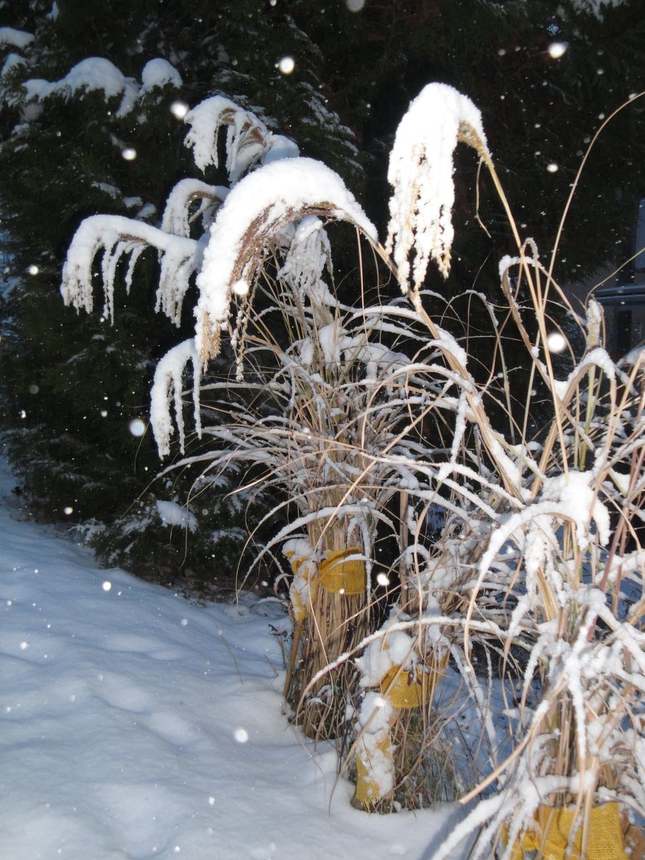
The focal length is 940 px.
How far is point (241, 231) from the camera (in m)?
1.163
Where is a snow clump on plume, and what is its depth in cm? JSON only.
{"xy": [428, 178], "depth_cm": 101.0}
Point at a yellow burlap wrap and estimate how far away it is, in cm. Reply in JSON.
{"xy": [327, 577], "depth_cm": 158.7}
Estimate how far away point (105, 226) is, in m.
1.527
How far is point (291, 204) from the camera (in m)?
1.168
